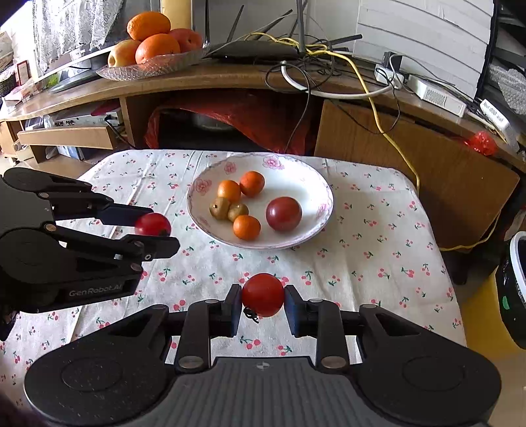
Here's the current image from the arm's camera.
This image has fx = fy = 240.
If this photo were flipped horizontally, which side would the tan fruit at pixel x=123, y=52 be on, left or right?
right
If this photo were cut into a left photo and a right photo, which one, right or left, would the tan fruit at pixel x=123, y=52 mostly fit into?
left
